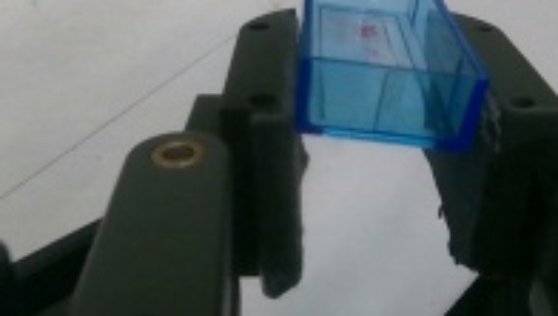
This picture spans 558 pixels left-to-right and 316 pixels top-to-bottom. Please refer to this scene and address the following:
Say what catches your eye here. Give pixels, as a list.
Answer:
- blue cap (380,52)

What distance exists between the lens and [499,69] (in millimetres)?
97

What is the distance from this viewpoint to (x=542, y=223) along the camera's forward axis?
8.9 cm

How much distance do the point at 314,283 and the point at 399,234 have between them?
30 mm

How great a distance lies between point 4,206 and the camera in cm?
17.6

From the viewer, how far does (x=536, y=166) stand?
0.087 meters

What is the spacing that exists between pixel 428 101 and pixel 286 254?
0.032 meters

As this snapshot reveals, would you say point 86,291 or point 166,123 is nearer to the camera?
point 86,291

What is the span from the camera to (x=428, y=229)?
187 millimetres

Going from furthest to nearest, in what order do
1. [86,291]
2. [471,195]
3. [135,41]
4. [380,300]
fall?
[135,41] → [380,300] → [471,195] → [86,291]

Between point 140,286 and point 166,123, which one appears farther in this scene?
point 166,123

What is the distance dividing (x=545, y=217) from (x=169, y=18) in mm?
150

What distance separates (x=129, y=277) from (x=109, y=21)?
0.156 metres

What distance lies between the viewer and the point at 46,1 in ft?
0.665

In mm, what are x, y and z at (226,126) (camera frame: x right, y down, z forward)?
(-7, -5, 88)

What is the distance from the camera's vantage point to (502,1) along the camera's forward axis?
22.5 centimetres

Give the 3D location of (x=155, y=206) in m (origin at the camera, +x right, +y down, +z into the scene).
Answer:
(-0.014, 0.005, 0.073)

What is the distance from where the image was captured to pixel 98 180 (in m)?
0.182
